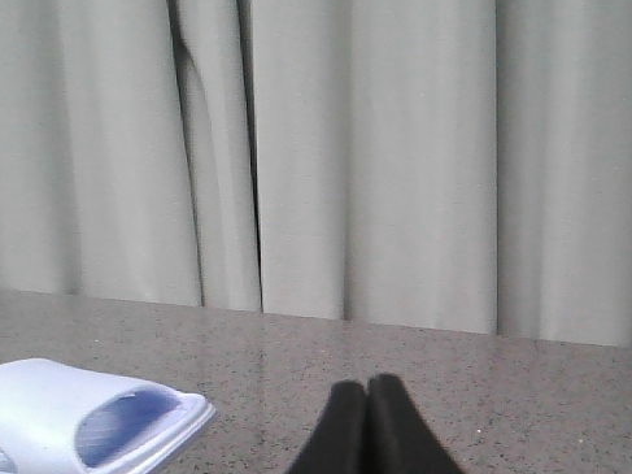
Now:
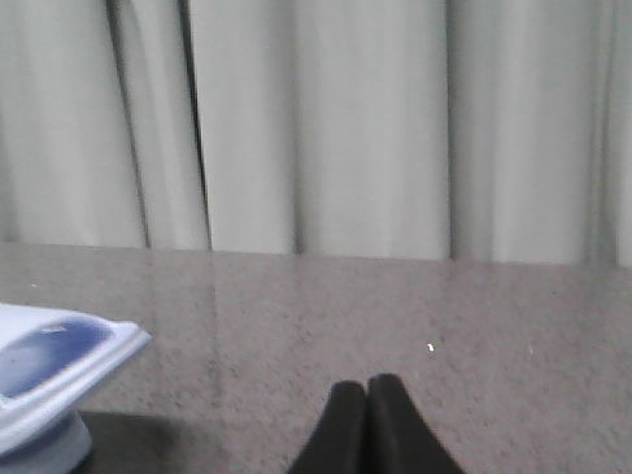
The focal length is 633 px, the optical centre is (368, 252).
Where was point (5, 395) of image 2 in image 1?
[87, 464]
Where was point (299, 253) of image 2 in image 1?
[347, 320]
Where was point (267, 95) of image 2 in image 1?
[326, 169]
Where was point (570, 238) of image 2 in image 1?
[619, 320]
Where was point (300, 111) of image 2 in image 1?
[356, 184]
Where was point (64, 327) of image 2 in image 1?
[138, 397]
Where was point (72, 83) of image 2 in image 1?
[145, 151]
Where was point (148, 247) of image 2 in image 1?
[203, 306]
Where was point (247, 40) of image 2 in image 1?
[310, 118]
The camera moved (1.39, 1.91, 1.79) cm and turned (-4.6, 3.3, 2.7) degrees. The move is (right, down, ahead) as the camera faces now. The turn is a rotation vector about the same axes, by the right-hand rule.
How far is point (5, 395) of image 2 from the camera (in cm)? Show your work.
In image 1: (87, 464)
Lens distortion: small
Without the rotation = (87, 464) rotated by (4.6, -3.3, -2.7) degrees = (59, 427)
Shift in x = 59 - 5 = 54 px
Pixels from centre = 59 - 368 = -309 px
Depth = (focal length * move right - pixels from centre * move ahead) / shift = (633 * 1.39 - (-309) * 1.79) / 54 = (879.87 - (-553.11)) / 54 = 1432.98 / 54 = 26.5 cm
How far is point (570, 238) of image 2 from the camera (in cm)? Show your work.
In image 1: (619, 320)
Lens distortion: small
Without the rotation = (619, 320) rotated by (4.6, -3.3, -2.7) degrees = (578, 257)
Shift in y = 257 - 238 = 19 px
Pixels from centre = 257 - 252 = 5 px
Depth = (focal length * move down - pixels from centre * move ahead) / shift = (633 * 1.91 - 5 * 1.79) / 19 = (1209.03 - 8.95) / 19 = 1200.08 / 19 = 63.2 cm
